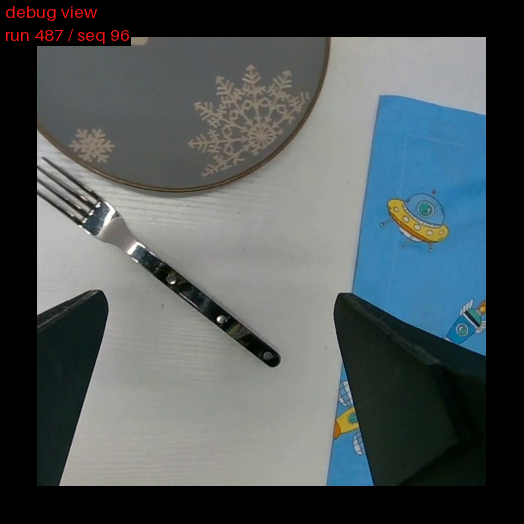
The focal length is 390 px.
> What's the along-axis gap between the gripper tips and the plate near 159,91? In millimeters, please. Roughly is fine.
163 millimetres
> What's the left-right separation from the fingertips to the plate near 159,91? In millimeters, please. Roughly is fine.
45 millimetres to the left
